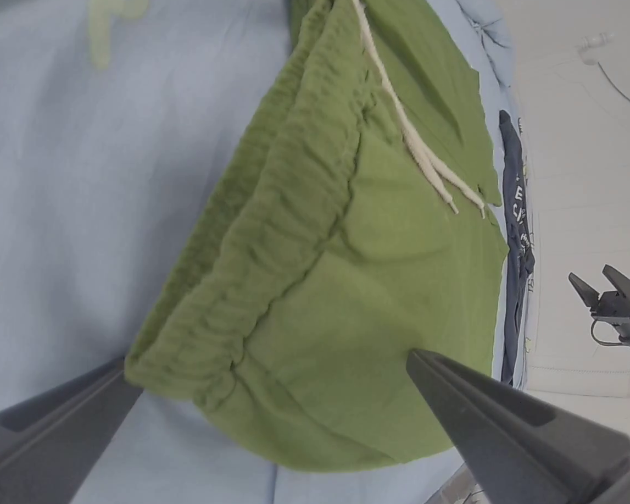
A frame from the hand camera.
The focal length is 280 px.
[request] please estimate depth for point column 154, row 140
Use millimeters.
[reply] ~82 mm
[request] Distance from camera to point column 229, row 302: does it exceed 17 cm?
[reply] no
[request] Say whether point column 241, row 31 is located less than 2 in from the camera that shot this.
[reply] no
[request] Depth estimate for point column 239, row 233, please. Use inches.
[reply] ~2.9 in
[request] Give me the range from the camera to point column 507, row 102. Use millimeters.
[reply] ~838 mm
